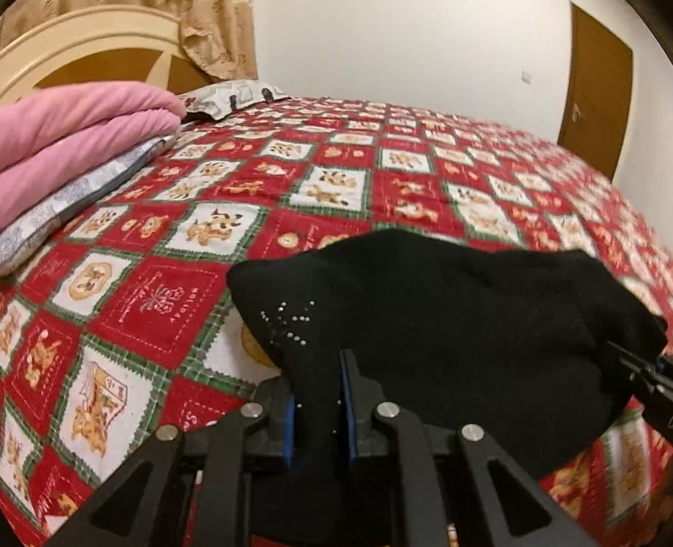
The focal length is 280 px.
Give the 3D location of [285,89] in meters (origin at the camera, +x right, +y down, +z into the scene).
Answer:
(-0.362, -1.418, 1.772)

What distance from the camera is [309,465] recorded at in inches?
3.38

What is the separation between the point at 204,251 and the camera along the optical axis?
217 mm

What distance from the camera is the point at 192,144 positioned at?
1.603 feet

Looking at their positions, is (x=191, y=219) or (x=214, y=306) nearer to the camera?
(x=214, y=306)

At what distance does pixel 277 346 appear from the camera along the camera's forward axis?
112 millimetres

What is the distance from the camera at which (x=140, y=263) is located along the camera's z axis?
202mm

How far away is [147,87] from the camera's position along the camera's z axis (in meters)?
0.384

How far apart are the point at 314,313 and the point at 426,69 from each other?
88.04 inches

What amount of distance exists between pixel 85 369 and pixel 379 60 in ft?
7.368

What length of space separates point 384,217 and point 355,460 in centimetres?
23.8

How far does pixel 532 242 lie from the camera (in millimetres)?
275

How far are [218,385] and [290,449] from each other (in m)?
0.089

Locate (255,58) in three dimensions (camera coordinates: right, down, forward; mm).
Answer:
(-479, -1373, 1319)

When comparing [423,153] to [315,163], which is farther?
[423,153]

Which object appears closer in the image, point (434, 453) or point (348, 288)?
point (434, 453)

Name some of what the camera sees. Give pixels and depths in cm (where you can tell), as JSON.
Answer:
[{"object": "grey pillow", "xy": [68, 203]}, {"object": "bed", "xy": [154, 289], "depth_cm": 18.0}]

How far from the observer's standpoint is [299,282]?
13.7 centimetres
